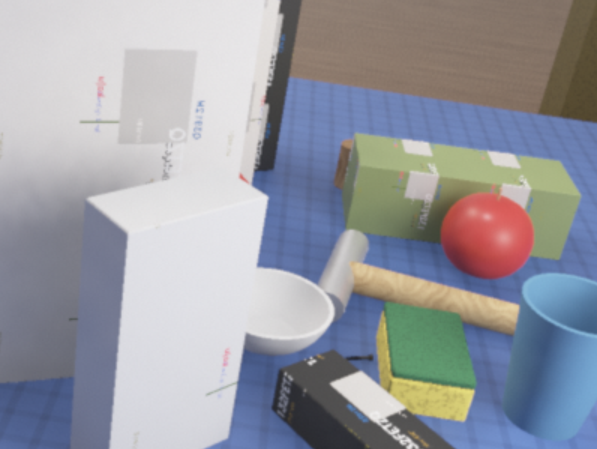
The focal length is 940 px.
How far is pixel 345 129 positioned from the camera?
3.539ft

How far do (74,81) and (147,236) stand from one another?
0.369 feet

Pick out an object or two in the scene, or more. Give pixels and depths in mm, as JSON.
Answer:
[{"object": "sponge", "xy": [425, 361], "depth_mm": 642}]

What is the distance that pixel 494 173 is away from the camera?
33.83 inches

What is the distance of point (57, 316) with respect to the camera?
585 millimetres

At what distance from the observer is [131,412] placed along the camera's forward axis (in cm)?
51.1

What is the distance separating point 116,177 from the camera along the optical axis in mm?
552

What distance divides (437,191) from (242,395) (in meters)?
0.304

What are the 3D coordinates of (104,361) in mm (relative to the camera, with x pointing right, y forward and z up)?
(-104, 496, -73)

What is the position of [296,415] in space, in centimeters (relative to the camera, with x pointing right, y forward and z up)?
(-0.2, 60.0, -12.2)

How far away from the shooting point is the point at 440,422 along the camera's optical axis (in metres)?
0.641

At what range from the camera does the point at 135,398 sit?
509 mm

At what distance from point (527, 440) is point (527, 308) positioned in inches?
3.67

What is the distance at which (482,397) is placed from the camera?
674mm
